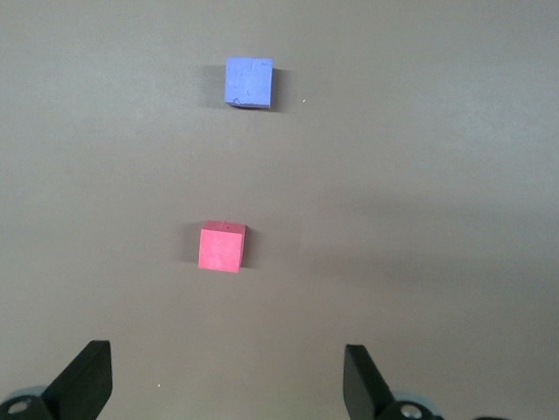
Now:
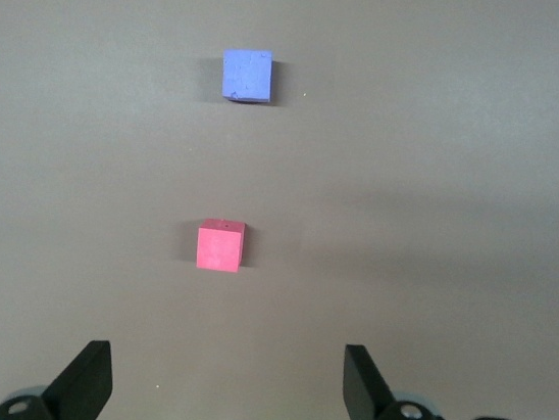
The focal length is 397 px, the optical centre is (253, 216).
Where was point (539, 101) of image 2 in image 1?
[529, 108]
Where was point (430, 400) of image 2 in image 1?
[430, 400]
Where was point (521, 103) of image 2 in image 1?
[513, 110]
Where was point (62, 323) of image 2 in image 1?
[66, 322]
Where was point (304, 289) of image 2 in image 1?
[303, 290]
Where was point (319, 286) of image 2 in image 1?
[318, 287]
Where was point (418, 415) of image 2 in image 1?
on the gripper
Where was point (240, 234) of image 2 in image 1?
[241, 236]
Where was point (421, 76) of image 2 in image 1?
[417, 83]
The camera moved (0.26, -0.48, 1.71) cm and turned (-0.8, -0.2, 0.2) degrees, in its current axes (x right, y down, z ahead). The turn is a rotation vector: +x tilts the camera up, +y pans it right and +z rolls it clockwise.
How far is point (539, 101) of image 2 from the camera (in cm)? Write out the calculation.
Same point in image 1: (529, 108)
Lens distortion: small
With the camera's turn undone = (529, 108) rotated by (0.8, 0.2, -0.2) degrees = (532, 101)
Shift in x = 532 - 539 = -7 px, too small to triangulate
Depth ~ 54.6 cm
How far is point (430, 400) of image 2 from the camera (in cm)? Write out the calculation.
Same point in image 1: (430, 400)
Lens distortion: small
With the camera's turn undone = (430, 400) rotated by (0.8, 0.2, -0.2) degrees = (431, 393)
Shift in y = 393 - 400 = -7 px, too small to triangulate
Depth ~ 64.8 cm
